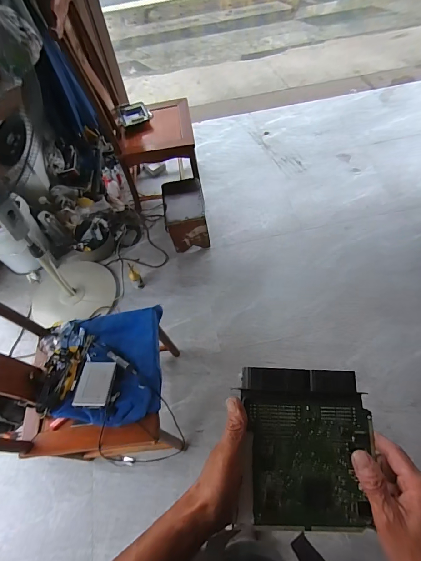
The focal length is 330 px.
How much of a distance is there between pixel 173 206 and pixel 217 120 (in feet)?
3.466

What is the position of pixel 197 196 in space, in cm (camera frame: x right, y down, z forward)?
(-6.7, -41.9, 162.7)

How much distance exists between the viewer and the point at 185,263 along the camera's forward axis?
173.3cm

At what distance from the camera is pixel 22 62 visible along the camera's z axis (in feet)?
4.358

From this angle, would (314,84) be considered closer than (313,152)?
No

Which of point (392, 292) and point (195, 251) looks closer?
point (392, 292)

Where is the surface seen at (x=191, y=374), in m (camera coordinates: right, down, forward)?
(-0.084, 0.408, 1.425)

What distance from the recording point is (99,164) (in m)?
2.024

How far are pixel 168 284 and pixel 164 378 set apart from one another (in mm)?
476

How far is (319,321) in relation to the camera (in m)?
1.520

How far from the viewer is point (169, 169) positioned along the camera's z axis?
2.086m

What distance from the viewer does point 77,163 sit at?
187.0 cm

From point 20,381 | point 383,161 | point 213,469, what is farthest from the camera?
point 383,161

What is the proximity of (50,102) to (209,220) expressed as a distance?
3.392ft

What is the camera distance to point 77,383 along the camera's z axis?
3.362 feet

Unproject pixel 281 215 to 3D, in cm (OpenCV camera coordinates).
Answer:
(39.9, -36.3, 183.6)

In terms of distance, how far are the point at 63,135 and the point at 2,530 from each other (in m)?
1.824

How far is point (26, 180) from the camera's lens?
167.6cm

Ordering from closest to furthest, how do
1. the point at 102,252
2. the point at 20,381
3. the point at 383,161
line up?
the point at 20,381, the point at 102,252, the point at 383,161

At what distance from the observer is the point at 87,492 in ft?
4.002

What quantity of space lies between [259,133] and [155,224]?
99.1cm

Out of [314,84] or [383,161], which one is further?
[314,84]

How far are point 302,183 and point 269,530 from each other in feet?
5.501
